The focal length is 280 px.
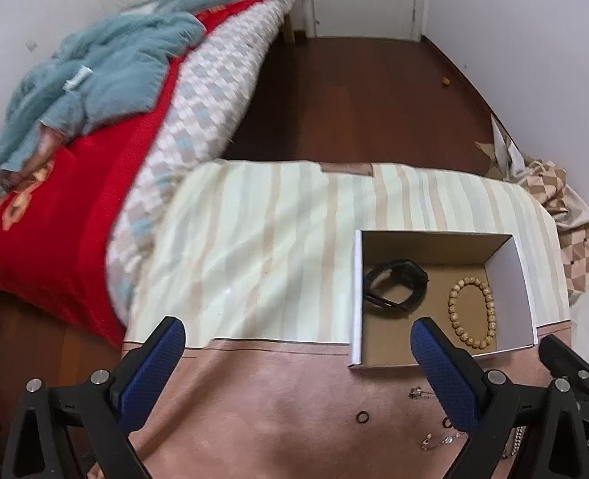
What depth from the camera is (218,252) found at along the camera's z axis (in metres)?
0.32

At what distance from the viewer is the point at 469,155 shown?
956 mm

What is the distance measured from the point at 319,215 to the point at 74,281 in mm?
354

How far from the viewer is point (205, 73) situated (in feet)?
1.77

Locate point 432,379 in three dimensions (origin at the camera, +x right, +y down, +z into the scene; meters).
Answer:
(0.050, 0.051, 0.081)

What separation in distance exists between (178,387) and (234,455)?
0.09 m

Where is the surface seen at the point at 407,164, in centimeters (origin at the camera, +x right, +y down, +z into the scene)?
(42.9, -28.7, 95.5)

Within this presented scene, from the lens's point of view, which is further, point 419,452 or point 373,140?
point 373,140

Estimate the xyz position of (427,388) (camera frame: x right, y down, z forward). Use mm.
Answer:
(133, 148, 221)

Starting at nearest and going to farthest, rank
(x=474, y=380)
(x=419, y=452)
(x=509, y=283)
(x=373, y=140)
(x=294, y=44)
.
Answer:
(x=474, y=380) < (x=419, y=452) < (x=509, y=283) < (x=373, y=140) < (x=294, y=44)

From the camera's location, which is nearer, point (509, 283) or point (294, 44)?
point (509, 283)

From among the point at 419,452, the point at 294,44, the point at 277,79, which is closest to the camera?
the point at 419,452

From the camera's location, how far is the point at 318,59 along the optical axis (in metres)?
1.47

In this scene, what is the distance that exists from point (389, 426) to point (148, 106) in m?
0.62

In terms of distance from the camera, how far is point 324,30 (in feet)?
5.46

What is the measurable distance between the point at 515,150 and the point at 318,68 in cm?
120.0

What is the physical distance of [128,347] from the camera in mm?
264

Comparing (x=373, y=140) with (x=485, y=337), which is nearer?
(x=485, y=337)

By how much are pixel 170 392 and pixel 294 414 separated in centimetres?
12.8

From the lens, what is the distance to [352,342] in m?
0.19

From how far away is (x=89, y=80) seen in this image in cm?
43.1

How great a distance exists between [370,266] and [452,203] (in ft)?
0.51

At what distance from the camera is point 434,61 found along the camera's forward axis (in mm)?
1414
